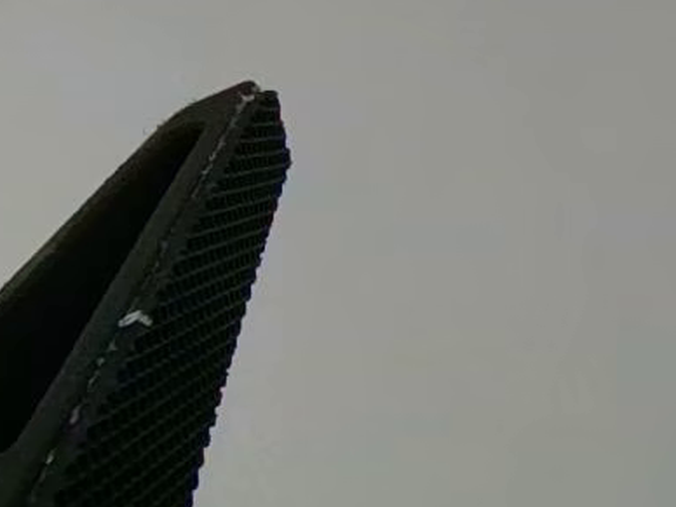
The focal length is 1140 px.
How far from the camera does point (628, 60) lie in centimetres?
36.8

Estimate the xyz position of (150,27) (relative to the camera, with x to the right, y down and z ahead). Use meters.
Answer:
(-0.065, -0.082, 0.432)

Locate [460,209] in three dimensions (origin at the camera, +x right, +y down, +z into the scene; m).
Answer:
(0.036, -0.012, 0.328)

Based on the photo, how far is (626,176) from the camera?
325mm

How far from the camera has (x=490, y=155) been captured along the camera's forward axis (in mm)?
345

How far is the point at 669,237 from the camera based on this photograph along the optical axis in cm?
30.4

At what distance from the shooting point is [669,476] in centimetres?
24.9

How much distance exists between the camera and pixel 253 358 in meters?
0.30

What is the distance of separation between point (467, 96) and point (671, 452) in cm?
15.3

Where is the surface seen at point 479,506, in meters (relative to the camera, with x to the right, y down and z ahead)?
(0.032, 0.056, 0.255)

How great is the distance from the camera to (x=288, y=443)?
0.28 metres

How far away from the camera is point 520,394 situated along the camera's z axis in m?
0.28

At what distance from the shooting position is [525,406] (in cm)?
27.2

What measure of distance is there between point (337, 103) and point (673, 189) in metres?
0.12
